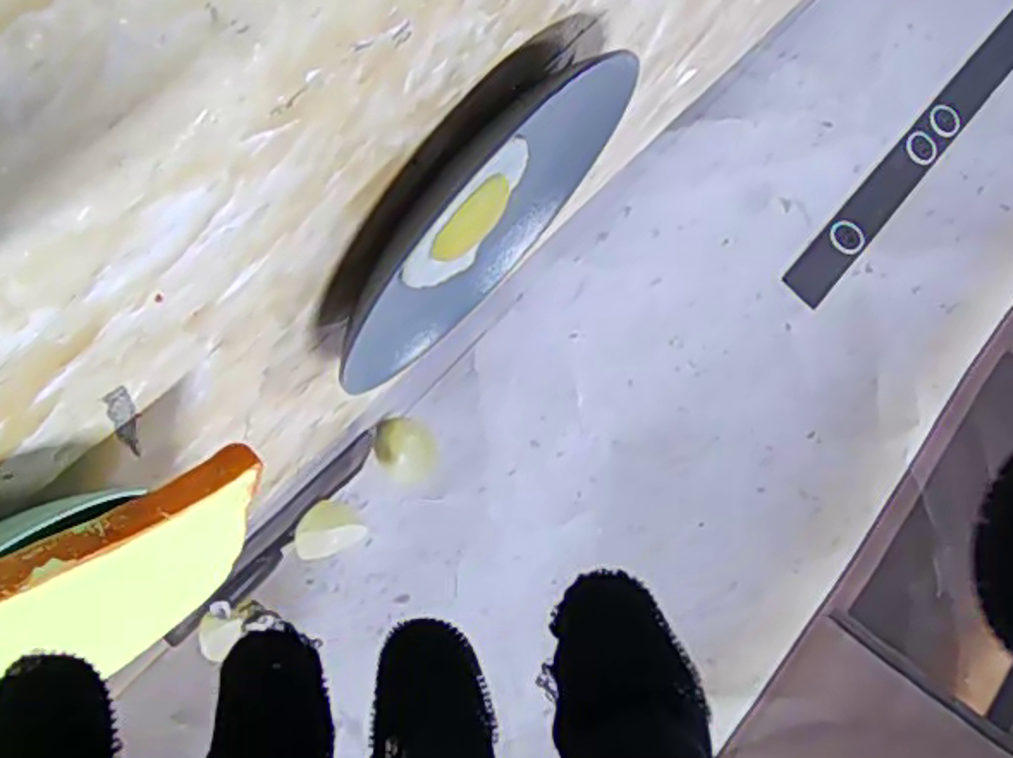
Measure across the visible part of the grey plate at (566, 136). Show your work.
True size ≈ 16.8 cm
Edge pixels: (343, 369), (628, 52)
Apparent size = √((628 − 343)² + (369 − 52)²) = 426 px
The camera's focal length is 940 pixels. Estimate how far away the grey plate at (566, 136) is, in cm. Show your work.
Distance from the camera = focal length × true size / apparent size = 940 × 16.8 / 426 = 37.1 cm
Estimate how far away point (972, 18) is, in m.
0.85
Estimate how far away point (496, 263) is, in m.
0.47
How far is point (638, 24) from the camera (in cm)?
42.6
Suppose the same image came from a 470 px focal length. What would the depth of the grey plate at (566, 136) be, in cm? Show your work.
Distance from the camera = focal length × true size / apparent size = 470 × 16.8 / 426 = 18.5 cm
